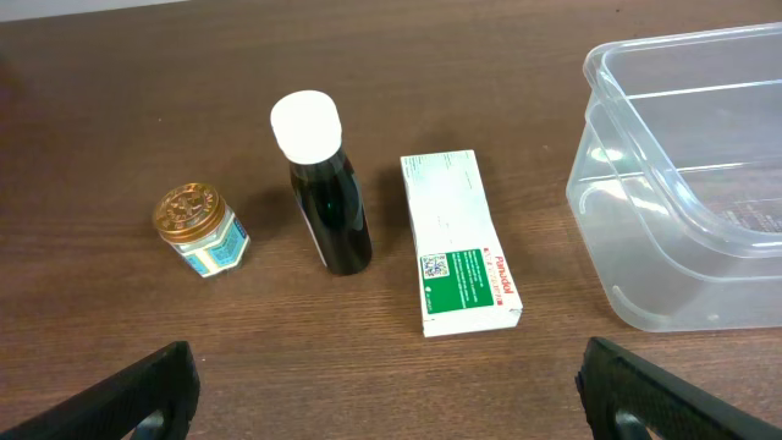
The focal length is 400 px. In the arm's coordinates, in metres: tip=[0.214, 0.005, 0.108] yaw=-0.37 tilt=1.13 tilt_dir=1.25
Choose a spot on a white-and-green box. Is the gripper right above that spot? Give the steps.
White-and-green box: at (456, 240)
Going straight down, the gripper lands: below the image
Offset right in the image ≈ 0.028 m
Offset up in the image ≈ 0.099 m
Image right, in the arm's axes = (cos(yaw), sin(yaw)) = (cos(-0.37), sin(-0.37)) = (0.932, -0.362)
Image up, in the arm's axes = (-sin(yaw), cos(yaw)) = (0.362, 0.932)
Move = offset right · image right + offset up · image up = 0.028 · (0.932, -0.362) + 0.099 · (0.362, 0.932) = (0.062, 0.082) m
Target = tip + move = (0.214, 0.005) + (0.062, 0.082) = (0.276, 0.087) m
Length of the move = √(0.062² + 0.082²) = 0.103 m
Lined up (within 0.02 m)? 0.103 ≥ 0.02, so no
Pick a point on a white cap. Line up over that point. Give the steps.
White cap: at (307, 127)
Going straight down, the gripper lands: below the image
Offset right in the image ≈ -0.038 m
Offset up in the image ≈ 0.107 m
Image right, in the arm's axes = (cos(yaw), sin(yaw)) = (cos(-0.37), sin(-0.37)) = (0.932, -0.362)
Image up, in the arm's axes = (-sin(yaw), cos(yaw)) = (0.362, 0.932)
Move = offset right · image right + offset up · image up = -0.038 · (0.932, -0.362) + 0.107 · (0.362, 0.932) = (0.003, 0.113) m
Target = tip + move = (0.214, 0.005) + (0.003, 0.113) = (0.217, 0.118) m
Length of the move = √(0.003² + 0.113²) = 0.113 m
Already lined up (within 0.02 m)? 0.113 ≥ 0.02, so no
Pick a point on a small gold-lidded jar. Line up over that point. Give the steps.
Small gold-lidded jar: at (199, 227)
Going straight down, the gripper lands: below the image
Offset right in the image ≈ -0.116 m
Offset up in the image ≈ 0.104 m
Image right, in the arm's axes = (cos(yaw), sin(yaw)) = (cos(-0.37), sin(-0.37)) = (0.932, -0.362)
Image up, in the arm's axes = (-sin(yaw), cos(yaw)) = (0.362, 0.932)
Move = offset right · image right + offset up · image up = -0.116 · (0.932, -0.362) + 0.104 · (0.362, 0.932) = (-0.070, 0.139) m
Target = tip + move = (0.214, 0.005) + (-0.070, 0.139) = (0.144, 0.144) m
Length of the move = √((-0.070)² + 0.139²) = 0.156 m
Already lined up (within 0.02 m)? 0.156 ≥ 0.02, so no
